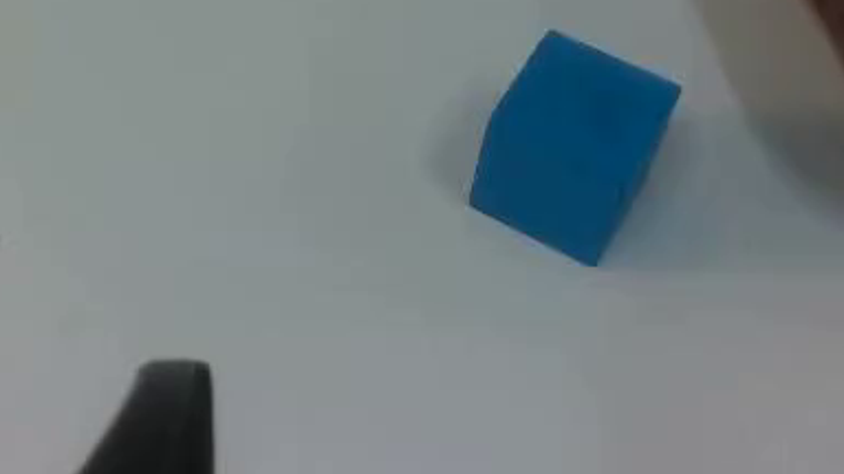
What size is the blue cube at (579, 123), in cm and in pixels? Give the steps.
Real span ≈ 6.6 cm
Edge pixels: (525, 232), (612, 58)
Apparent span = √((612 − 525)² + (232 − 58)²) = 195 px
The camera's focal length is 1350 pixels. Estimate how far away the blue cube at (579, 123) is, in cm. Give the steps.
Distance = focal length × real span / apparent span = 1350 × 6.6 / 195 = 45.7 cm
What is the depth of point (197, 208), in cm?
47.4
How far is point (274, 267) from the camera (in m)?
0.459
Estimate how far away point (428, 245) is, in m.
0.467
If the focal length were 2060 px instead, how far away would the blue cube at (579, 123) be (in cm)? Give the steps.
Distance = focal length × real span / apparent span = 2060 × 6.6 / 195 = 69.7 cm
